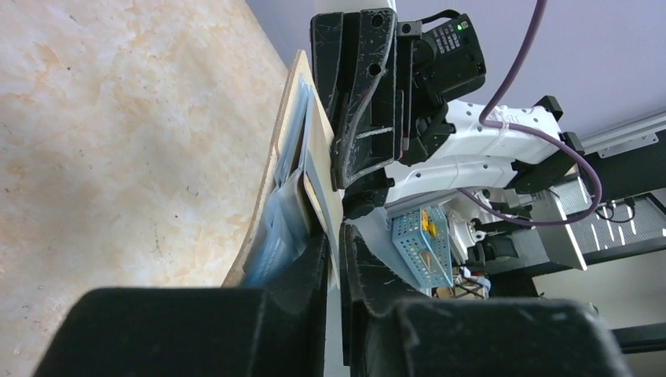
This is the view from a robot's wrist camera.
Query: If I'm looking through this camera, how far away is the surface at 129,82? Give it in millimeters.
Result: around 356 millimeters
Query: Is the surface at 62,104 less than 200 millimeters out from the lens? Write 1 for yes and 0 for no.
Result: 0
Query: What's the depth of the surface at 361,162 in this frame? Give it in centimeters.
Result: around 22 centimeters
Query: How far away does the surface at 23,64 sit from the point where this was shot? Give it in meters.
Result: around 0.27 meters
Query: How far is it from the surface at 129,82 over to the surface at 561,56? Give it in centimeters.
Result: around 72 centimeters
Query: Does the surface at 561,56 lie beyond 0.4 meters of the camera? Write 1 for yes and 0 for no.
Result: 1
